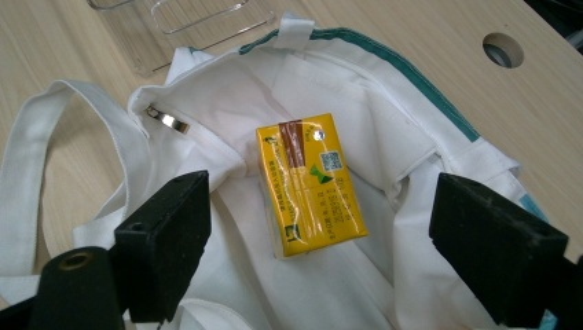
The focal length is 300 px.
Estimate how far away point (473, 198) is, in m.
0.078
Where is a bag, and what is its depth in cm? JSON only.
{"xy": [377, 282], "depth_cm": 23.2}
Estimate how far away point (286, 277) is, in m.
0.229
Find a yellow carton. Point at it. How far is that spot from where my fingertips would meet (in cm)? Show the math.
Where the fingertips would meet: at (314, 182), depth ≈ 11.2 cm
Yellow carton: at (314, 217), depth ≈ 13.6 cm
Forward = object depth - fingertip depth = 13.6 - 11.2 = 2.4 cm
Right of the fingertips ≈ 0.2 cm
Down from the fingertips ≈ 1.8 cm
Distance = sqrt(forward^2 + right^2 + down^2) = sqrt(2.4^2 + 0.2^2 + 1.8^2) = 3.0 cm
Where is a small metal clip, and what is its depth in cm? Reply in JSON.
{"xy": [168, 120], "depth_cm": 23.1}
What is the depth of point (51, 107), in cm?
22.9
